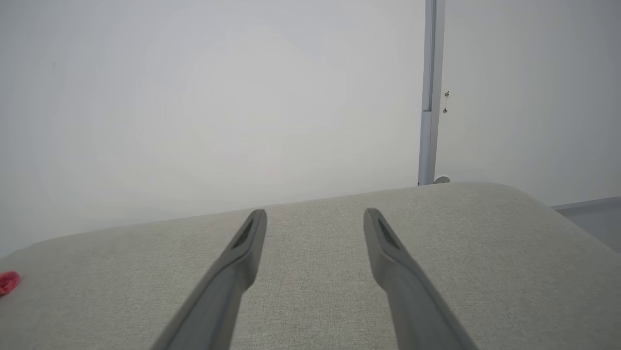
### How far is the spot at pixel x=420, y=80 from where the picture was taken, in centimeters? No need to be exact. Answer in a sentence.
It's about 50 centimeters away.

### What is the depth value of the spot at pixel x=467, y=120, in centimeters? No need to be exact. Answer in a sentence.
The camera is 58 centimeters from the spot at pixel x=467, y=120.

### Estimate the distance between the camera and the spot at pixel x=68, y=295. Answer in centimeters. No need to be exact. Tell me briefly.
31 centimeters from the camera.

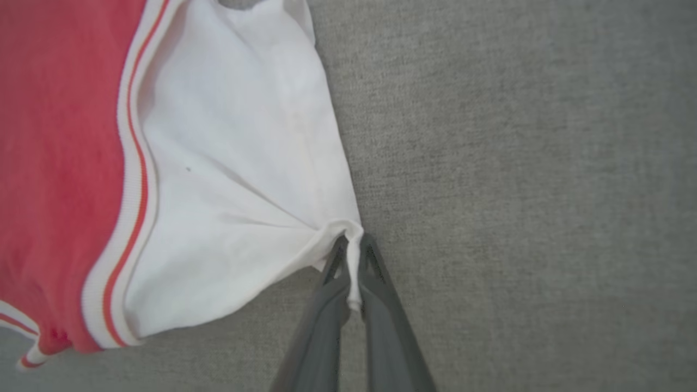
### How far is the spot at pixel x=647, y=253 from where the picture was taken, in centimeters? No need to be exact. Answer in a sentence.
It's about 8 centimeters away.

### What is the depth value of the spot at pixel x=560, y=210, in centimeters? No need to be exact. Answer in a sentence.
The camera is 9 centimeters from the spot at pixel x=560, y=210.

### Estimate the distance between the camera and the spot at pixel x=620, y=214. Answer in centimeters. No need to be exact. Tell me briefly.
8 centimeters from the camera.

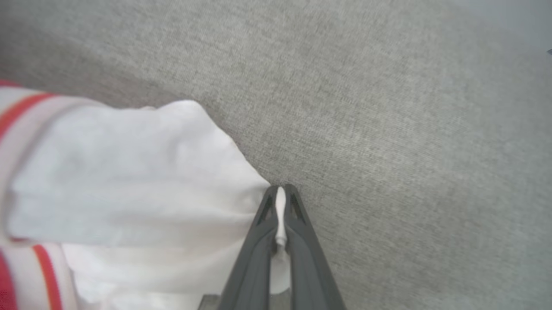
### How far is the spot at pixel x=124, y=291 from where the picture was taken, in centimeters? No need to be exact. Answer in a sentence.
It's about 8 centimeters away.

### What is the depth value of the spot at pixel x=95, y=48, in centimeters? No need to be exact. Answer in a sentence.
The camera is 10 centimeters from the spot at pixel x=95, y=48.

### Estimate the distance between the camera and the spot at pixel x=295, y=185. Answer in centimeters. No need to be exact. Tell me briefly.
10 centimeters from the camera.

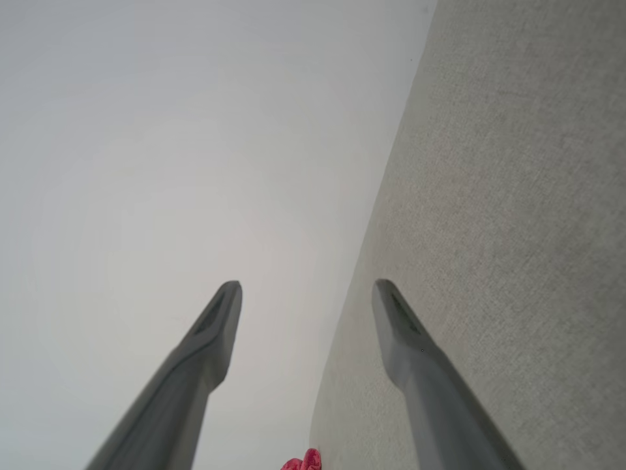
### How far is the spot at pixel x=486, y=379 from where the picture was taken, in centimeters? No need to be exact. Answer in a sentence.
It's about 19 centimeters away.

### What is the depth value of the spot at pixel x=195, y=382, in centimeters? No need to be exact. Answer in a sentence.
The camera is 7 centimeters from the spot at pixel x=195, y=382.

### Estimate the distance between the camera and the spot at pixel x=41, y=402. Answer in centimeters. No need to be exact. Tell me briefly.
71 centimeters from the camera.

